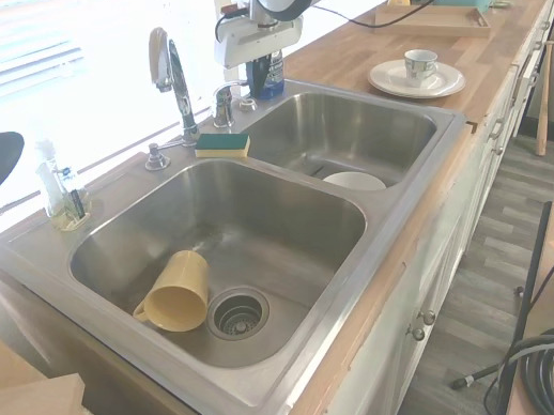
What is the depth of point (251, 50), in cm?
76.7
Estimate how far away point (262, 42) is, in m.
0.78
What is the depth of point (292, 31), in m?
0.82
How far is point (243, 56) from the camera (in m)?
0.76
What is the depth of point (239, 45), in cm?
73.7
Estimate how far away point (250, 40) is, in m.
0.75
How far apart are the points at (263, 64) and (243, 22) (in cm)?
11.3
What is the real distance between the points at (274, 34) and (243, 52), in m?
0.08
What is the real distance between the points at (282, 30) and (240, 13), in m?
0.11
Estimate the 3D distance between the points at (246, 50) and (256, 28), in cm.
4.3
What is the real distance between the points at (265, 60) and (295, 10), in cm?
23.7
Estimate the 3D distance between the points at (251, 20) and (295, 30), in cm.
12.7
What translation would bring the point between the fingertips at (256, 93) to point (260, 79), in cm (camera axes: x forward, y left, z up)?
-2.9, -1.2, 2.3
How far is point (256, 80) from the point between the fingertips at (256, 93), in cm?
4.4
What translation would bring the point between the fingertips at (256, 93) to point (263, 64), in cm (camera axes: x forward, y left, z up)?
-4.9, -2.0, 4.8
